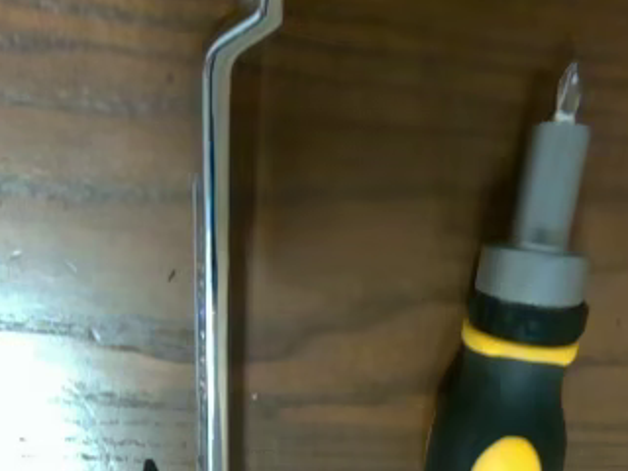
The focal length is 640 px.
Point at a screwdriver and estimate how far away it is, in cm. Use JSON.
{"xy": [497, 436], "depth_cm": 13.6}
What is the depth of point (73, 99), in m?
0.125
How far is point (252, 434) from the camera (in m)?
0.159
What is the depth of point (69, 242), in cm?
13.6
